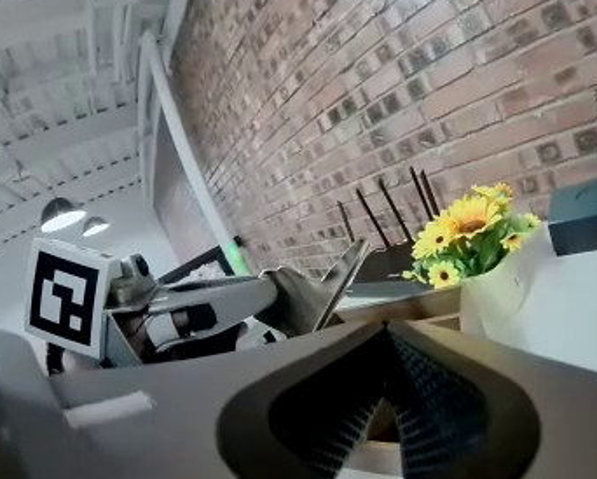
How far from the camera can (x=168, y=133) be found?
7.666 feet

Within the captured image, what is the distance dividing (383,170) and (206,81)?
3.768ft

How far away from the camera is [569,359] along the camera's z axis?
0.571ft

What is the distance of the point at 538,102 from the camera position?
30.2cm

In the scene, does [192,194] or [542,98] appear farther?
[192,194]

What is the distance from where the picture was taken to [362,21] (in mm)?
511

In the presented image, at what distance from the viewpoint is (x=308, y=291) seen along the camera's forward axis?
22.3 centimetres

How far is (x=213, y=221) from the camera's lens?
1622mm

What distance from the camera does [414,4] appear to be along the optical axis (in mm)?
393

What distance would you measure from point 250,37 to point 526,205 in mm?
1079

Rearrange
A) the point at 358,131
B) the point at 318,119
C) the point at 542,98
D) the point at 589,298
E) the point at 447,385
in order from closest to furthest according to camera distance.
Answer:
the point at 447,385
the point at 589,298
the point at 542,98
the point at 358,131
the point at 318,119

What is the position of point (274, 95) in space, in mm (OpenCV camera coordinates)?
(-110, -513, 908)

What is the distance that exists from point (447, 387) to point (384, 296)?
49.5cm

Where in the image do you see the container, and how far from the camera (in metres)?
(421,312), 0.285 metres

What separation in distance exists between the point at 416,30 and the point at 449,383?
63.7 cm

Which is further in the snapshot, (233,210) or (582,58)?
(233,210)

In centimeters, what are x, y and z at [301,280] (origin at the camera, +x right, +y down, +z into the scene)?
(0.2, 3.4, 23.0)

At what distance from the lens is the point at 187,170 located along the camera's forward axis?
1578mm
